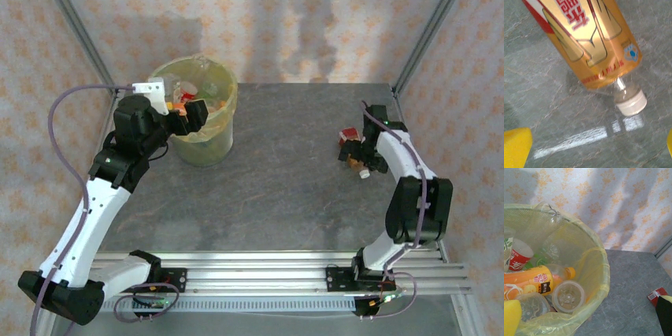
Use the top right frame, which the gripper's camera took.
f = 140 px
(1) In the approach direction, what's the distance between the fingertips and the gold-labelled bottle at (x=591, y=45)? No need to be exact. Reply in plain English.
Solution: 0.04 m.
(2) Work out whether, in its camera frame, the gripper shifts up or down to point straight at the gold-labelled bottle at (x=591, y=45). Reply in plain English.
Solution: The gripper should go up.
